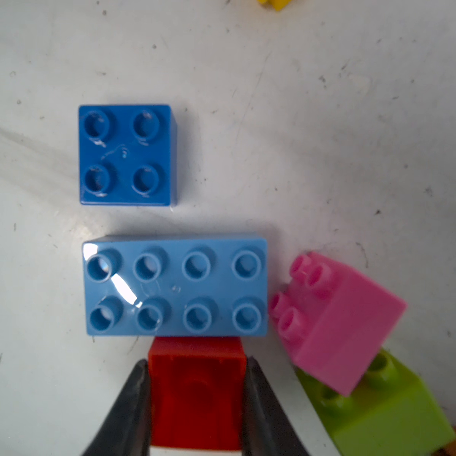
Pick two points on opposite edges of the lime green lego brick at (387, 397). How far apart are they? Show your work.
Actual size ≈ 3.1 cm
Endpoints: (327, 432), (421, 379)
Size in the image = √((421 − 327)² + (432 − 379)²) = 108 px
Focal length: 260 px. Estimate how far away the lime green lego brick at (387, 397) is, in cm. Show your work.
Distance from the camera = focal length × actual size / size in the image = 260 × 3.1 / 108 = 7.5 cm
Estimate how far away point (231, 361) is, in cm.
8.0
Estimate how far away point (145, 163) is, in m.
0.085
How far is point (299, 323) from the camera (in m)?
0.076
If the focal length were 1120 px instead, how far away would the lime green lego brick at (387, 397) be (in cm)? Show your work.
Distance from the camera = focal length × actual size / size in the image = 1120 × 3.1 / 108 = 32.1 cm
